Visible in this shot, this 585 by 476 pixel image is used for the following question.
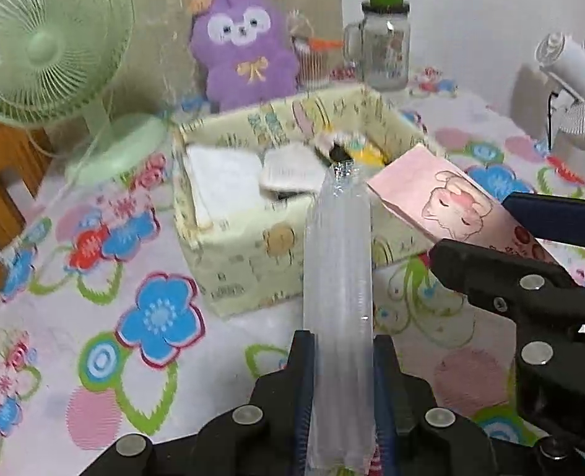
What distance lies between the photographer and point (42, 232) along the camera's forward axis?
427mm

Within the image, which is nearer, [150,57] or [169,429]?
[169,429]

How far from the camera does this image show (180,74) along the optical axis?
594 mm

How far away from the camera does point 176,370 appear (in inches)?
10.88

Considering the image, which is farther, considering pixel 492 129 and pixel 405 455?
pixel 492 129

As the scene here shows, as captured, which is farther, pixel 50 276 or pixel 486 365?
pixel 50 276

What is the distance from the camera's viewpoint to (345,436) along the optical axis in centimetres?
11.9

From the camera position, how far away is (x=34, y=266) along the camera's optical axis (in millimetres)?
385

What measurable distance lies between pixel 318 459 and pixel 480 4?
2.736 feet

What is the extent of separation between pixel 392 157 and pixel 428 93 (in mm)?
298

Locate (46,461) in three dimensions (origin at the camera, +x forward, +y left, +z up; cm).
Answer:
(22.4, 21.0, -17.8)

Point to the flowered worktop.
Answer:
[106, 308]

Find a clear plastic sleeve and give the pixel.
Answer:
[338, 302]

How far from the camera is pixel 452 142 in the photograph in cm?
44.2

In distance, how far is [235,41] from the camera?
484 mm

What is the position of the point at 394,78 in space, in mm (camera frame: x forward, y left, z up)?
(542, -154, 250)

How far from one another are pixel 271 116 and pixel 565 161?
1147 millimetres

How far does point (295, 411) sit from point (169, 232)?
1.102 ft

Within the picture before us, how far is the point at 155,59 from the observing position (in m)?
0.56
